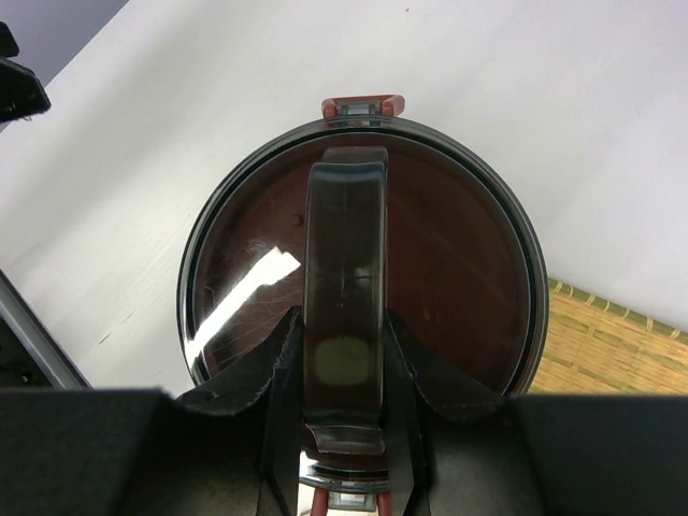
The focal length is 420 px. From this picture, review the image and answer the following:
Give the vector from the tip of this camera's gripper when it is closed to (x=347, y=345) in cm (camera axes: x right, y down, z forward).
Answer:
(0.2, 0.4, -3.2)

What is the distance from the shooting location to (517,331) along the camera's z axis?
0.16 m

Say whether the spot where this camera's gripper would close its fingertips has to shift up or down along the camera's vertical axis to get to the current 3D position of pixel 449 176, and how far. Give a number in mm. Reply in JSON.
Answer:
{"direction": "up", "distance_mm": 52}

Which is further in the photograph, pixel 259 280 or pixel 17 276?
pixel 17 276

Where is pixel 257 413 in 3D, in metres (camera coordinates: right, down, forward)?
(-0.013, 0.022, 0.061)

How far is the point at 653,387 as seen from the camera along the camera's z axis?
354mm

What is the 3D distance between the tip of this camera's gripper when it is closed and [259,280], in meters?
0.04

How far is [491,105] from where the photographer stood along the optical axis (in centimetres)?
41.1

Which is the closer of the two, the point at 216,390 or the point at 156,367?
the point at 216,390

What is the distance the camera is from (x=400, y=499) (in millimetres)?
85

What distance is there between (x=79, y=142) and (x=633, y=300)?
1.959 feet

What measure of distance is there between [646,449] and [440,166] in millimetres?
140

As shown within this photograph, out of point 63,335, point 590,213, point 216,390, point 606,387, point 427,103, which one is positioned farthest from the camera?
point 63,335

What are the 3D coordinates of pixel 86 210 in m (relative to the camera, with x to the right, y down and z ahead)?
(-0.292, -0.058, 0.464)

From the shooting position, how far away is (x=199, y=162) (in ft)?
1.48

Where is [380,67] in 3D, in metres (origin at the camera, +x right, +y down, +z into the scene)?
(0.033, -0.202, 0.434)

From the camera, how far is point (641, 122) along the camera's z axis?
0.39m

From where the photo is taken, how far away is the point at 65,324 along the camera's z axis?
0.45m

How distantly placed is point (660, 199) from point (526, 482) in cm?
44.1

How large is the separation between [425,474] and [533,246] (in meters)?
0.12

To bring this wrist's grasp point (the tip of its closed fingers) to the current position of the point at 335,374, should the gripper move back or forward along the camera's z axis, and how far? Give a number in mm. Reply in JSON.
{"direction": "back", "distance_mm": 33}

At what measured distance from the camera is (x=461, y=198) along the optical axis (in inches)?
6.34

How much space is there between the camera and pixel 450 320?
0.16 meters

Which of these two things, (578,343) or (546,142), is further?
(546,142)

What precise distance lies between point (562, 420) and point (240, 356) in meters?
0.15

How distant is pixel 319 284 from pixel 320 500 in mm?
85

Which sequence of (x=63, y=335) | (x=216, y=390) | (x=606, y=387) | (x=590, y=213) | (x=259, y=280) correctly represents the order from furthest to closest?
(x=63, y=335) > (x=590, y=213) > (x=606, y=387) > (x=259, y=280) > (x=216, y=390)
